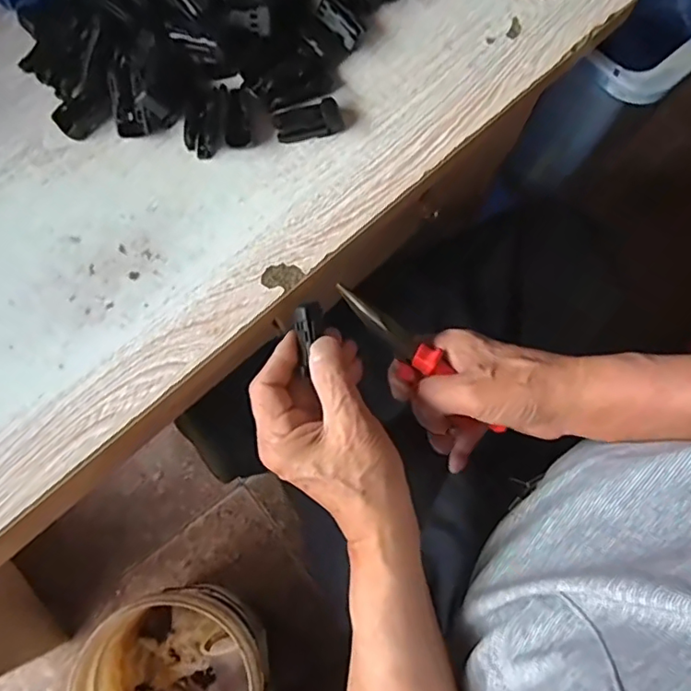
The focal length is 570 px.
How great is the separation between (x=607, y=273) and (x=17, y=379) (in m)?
0.523

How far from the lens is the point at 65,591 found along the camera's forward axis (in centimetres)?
102.9

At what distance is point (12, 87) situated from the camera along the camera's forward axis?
0.415 metres

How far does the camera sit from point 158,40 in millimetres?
395

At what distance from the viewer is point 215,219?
394 millimetres

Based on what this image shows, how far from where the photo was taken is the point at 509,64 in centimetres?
41.9

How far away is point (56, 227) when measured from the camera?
0.392 metres

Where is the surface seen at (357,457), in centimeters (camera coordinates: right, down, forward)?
(0.8, 6.6, 32.9)

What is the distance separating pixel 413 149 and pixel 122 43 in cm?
20.8

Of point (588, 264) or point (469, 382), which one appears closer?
point (469, 382)

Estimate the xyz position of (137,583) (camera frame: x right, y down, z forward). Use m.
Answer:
(-0.389, 0.450, 1.051)

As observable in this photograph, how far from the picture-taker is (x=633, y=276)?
578 millimetres

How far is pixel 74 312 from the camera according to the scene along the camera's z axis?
1.238ft

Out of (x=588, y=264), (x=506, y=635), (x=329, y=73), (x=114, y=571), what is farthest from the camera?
(x=114, y=571)

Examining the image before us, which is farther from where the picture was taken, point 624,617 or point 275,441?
point 275,441

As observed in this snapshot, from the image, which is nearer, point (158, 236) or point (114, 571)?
point (158, 236)

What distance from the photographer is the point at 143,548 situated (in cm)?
105.6

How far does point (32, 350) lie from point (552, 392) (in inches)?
13.10

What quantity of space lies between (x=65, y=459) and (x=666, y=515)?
0.351 m

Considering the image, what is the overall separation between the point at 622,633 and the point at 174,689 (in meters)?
0.929

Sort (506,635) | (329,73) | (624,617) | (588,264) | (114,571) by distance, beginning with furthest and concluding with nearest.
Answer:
(114,571), (588,264), (329,73), (506,635), (624,617)

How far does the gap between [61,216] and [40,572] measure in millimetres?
880

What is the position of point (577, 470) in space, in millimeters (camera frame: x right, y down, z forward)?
(151, 82, 363)
